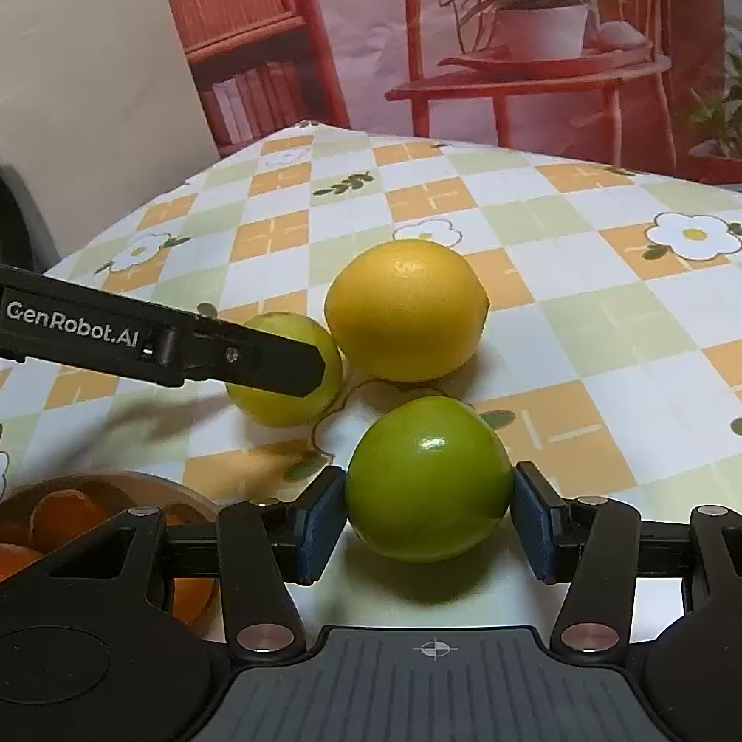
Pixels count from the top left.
Identify the smaller object in real life: the green fruit at [431, 472] or the yellow-green fruit at [407, 308].
A: the green fruit
B: the yellow-green fruit
Answer: A
which direction in depth does the yellow-green fruit at [407, 308] travel to get to the green fruit at [431, 472]: farther from the camera or closer to it?
A: closer
B: farther
Answer: A
Picture-wise, does getting the yellow-green fruit at [407, 308] to the green fruit at [431, 472] require moving it down or up?
A: up
B: down
Answer: B
